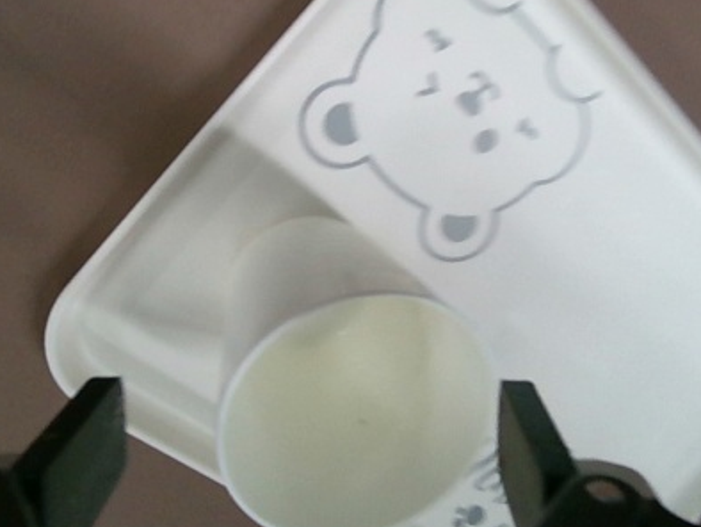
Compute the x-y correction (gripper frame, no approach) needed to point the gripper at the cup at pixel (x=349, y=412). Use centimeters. Right 0.9 cm, down 2.0 cm
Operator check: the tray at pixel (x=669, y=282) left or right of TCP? Right
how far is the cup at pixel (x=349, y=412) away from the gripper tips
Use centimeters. 5.4 cm
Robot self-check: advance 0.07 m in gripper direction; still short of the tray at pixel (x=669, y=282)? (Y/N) Y
